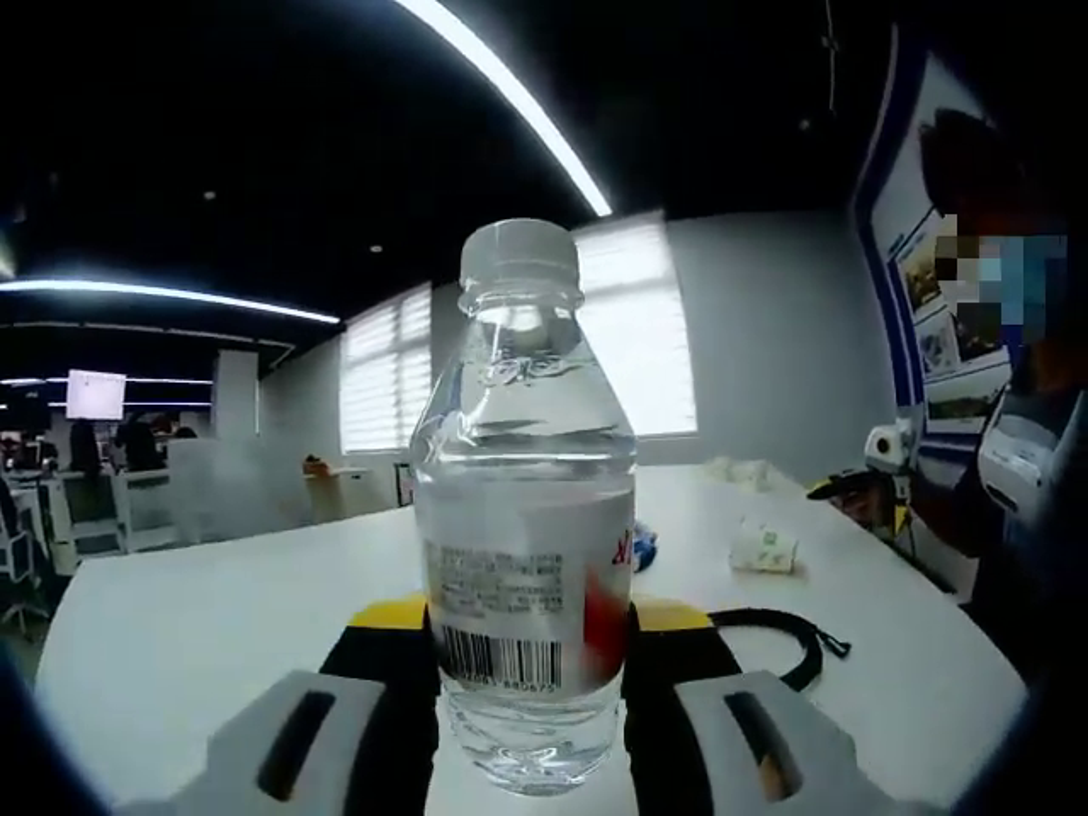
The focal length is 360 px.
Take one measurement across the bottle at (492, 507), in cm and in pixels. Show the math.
True span: about 5.1 cm
Opposite edges: (415, 507), (633, 507)
Apparent span = 633 - 415 = 218 px
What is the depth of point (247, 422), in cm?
414.6
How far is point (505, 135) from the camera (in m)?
1.820
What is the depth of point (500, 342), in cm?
8.2
